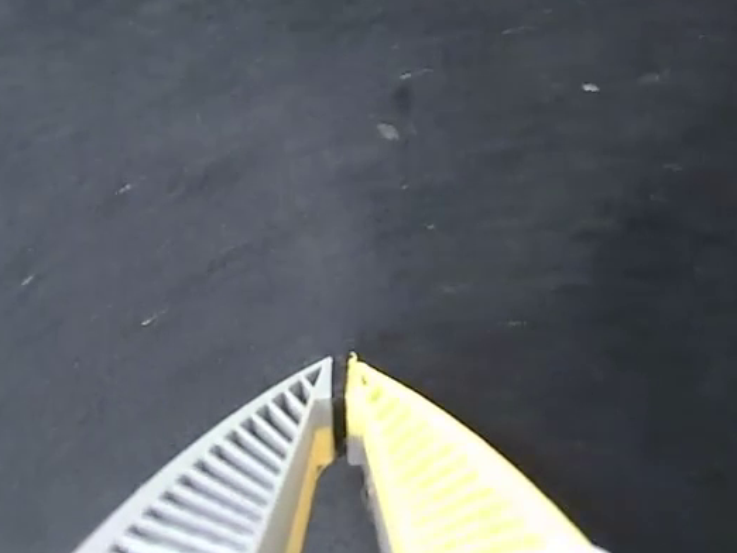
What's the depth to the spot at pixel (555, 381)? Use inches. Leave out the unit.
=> 5.1
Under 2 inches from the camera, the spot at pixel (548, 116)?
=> no
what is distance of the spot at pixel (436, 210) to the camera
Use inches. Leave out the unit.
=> 5.4
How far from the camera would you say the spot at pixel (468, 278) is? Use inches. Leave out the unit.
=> 5.3
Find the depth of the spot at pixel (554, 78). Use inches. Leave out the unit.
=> 5.4
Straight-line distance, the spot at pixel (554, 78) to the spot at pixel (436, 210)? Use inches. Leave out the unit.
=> 1.5
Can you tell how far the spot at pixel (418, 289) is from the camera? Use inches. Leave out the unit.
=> 5.4
